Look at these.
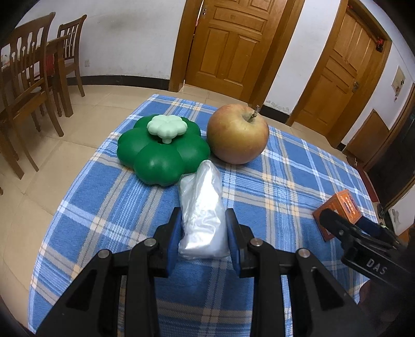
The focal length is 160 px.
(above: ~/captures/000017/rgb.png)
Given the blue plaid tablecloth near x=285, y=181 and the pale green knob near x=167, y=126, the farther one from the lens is the blue plaid tablecloth.
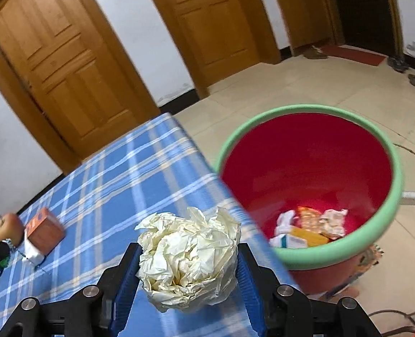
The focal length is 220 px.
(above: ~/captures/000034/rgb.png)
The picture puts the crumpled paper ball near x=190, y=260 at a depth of 9.9 cm.
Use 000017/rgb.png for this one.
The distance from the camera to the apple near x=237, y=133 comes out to 14.4 cm.
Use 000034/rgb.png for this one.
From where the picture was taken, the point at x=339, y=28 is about 189.1 cm away.
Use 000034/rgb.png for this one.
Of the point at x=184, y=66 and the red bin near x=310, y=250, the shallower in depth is the red bin near x=310, y=250.
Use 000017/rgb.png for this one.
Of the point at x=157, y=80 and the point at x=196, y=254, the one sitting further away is the point at x=157, y=80.
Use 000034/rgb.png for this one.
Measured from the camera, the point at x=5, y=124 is 116.2 cm away.
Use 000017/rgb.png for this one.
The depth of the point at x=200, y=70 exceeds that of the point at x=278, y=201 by 135.7 cm.
